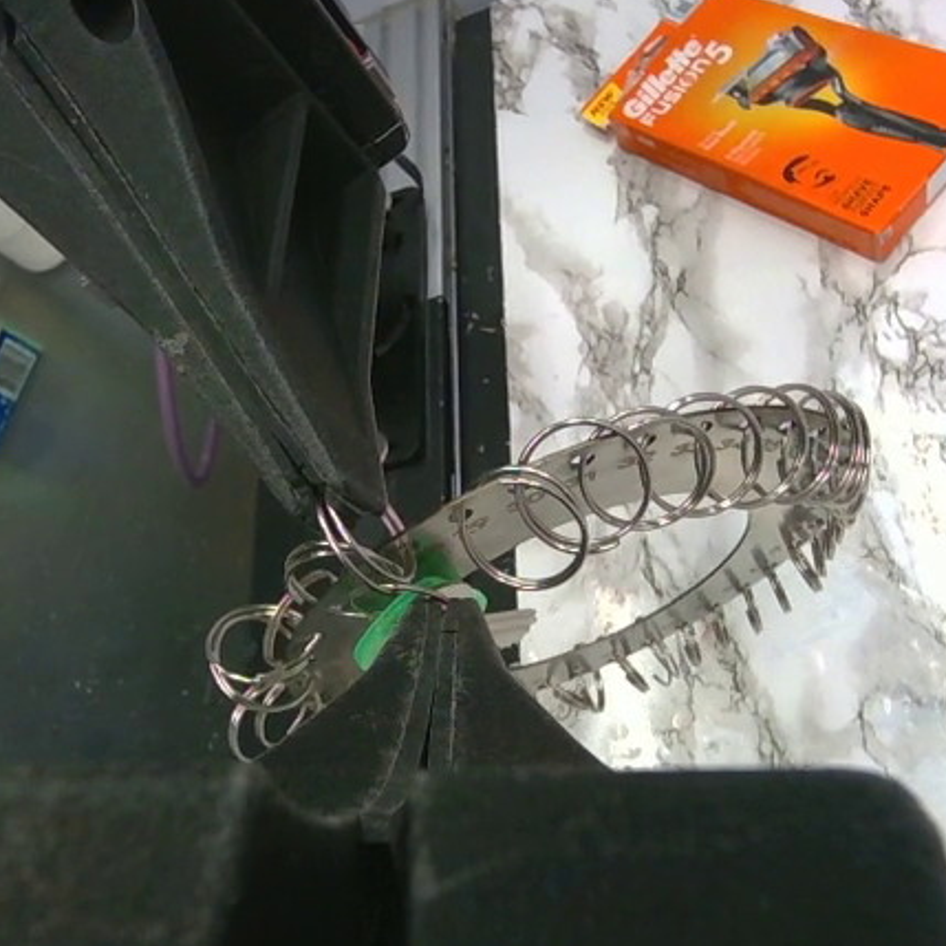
In gripper-forward terms, how far away is the orange razor box at <832, 124> from the tips?
(A) 34 cm (B) 68 cm
Answer: (A)
What is the lateral distance, with direction, from the gripper tips to the orange razor box at <832, 124>?
(A) left 18 cm (B) right 18 cm
Answer: (B)
